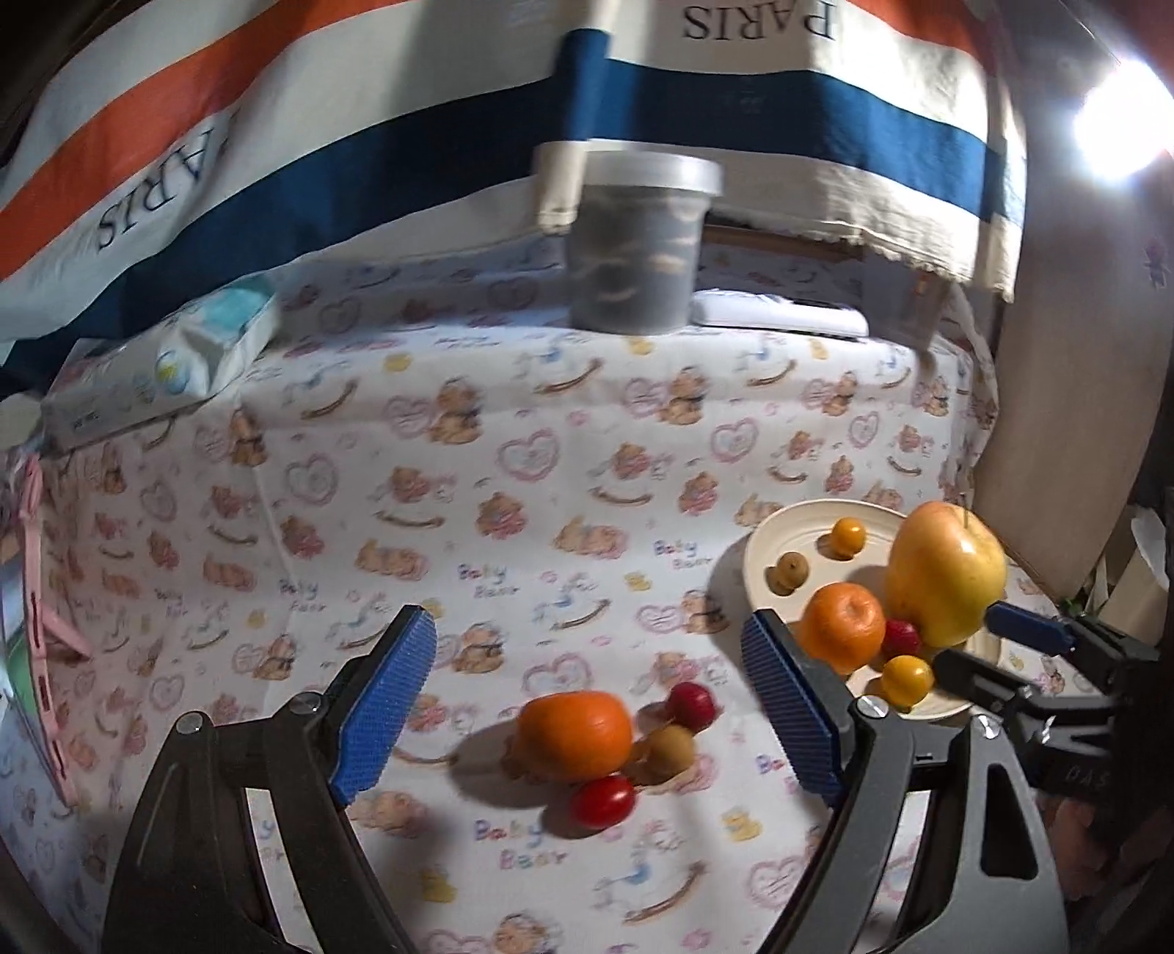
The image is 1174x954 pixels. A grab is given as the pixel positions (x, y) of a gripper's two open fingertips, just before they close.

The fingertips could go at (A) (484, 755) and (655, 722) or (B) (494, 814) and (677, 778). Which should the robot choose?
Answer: A

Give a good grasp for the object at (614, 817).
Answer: [[503, 787], [650, 729]]

